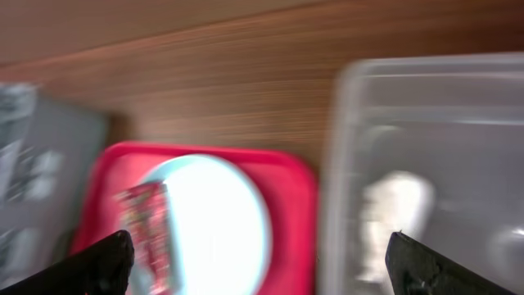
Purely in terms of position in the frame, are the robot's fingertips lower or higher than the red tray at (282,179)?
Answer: lower
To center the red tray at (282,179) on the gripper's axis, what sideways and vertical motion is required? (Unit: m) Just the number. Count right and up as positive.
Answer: +0.024, -0.082
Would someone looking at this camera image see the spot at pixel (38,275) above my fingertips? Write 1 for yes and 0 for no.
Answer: 0
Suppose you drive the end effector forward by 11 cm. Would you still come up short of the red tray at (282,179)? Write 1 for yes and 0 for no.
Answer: 1
